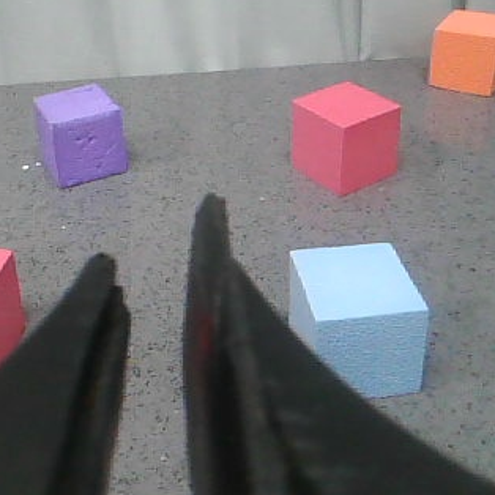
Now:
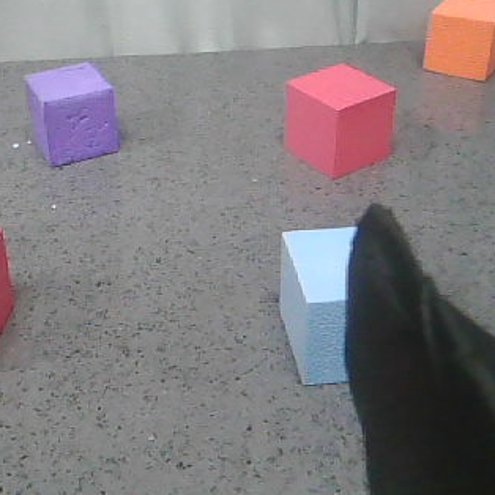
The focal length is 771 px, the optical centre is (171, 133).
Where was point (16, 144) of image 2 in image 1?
[26, 166]
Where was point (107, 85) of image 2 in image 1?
[115, 106]
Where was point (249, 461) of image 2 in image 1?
hidden
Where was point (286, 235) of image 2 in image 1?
[294, 254]
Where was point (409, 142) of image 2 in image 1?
[415, 158]
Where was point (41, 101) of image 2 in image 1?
[50, 123]
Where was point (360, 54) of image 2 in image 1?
[365, 71]
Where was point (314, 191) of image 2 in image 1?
[322, 209]
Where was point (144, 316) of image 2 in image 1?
[154, 336]
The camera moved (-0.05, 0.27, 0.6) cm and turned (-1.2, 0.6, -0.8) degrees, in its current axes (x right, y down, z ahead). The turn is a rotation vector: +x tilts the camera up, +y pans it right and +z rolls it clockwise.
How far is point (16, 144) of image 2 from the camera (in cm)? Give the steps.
Match in image 1: (26, 166)
Lens distortion: small
Without the rotation = (26, 166) rotated by (1.2, -0.6, 0.8) degrees = (17, 148)
Disparity in y = 148 - 144 = 4 px, too small to triangulate
Depth ≈ 66.7 cm
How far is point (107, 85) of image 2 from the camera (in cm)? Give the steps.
Match in image 1: (115, 106)
Lens distortion: small
Without the rotation = (115, 106) rotated by (1.2, -0.6, 0.8) degrees = (107, 89)
Disparity in y = 89 - 85 = 4 px, too small to triangulate
Depth ≈ 61.8 cm
